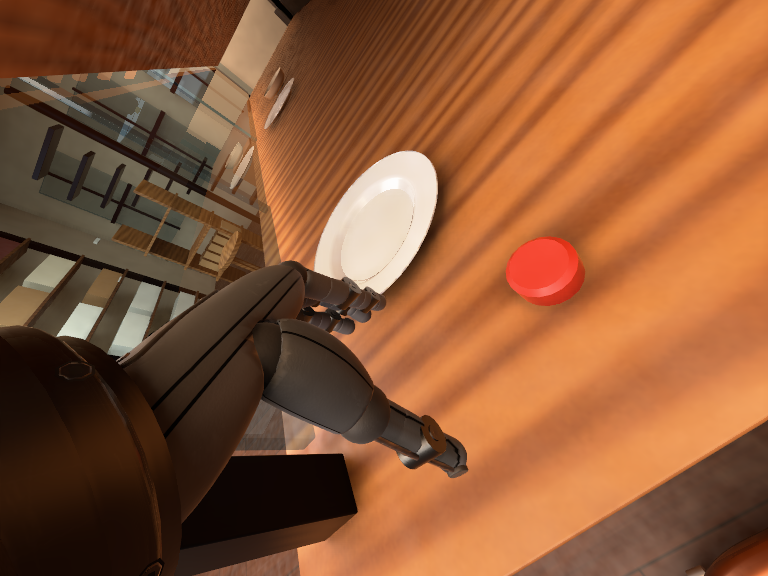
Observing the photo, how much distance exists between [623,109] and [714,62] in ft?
0.145

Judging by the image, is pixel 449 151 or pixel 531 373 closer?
pixel 531 373

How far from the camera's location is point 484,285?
0.230 m

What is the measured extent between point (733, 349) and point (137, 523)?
213 millimetres

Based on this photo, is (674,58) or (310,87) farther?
(310,87)

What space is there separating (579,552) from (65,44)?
4.991ft

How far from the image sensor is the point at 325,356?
0.260 feet

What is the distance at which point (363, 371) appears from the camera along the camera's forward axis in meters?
0.089

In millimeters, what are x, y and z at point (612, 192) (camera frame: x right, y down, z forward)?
(153, -64, 187)

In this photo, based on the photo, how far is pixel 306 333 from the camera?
80mm

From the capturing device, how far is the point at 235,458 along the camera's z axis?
0.671 feet

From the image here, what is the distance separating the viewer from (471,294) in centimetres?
23.5

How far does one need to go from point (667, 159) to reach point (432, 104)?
29.8 cm

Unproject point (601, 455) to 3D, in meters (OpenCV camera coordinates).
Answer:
(0.113, 0.087, 0.146)

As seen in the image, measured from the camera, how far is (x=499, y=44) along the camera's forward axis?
1.086 ft

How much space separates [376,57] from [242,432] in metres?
0.786

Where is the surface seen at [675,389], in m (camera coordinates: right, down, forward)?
(0.142, 0.049, 0.136)

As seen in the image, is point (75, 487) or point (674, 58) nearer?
point (75, 487)

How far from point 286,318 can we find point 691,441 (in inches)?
7.27

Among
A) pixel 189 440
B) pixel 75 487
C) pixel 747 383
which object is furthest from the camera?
pixel 747 383

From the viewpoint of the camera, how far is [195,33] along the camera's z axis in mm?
1152

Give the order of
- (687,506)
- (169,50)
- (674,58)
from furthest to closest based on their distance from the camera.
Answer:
(169,50) → (687,506) → (674,58)

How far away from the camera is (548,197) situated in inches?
8.59
